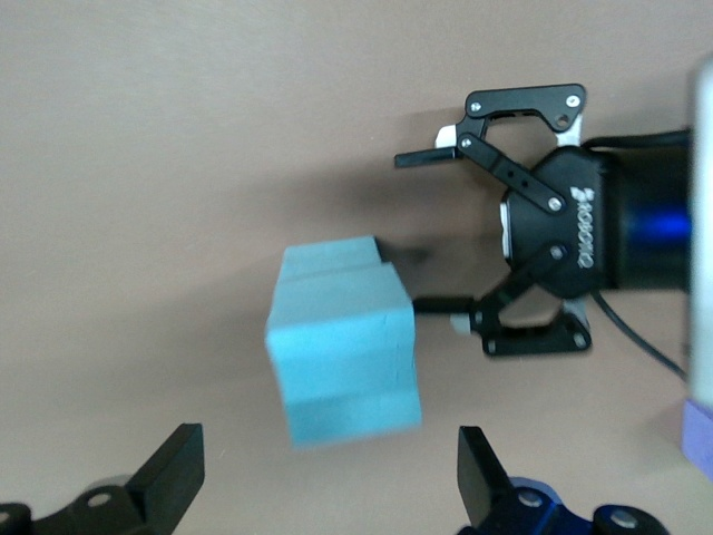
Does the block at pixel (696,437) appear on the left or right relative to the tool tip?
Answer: Right
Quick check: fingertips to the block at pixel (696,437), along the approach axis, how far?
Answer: Approx. 21.1 centimeters
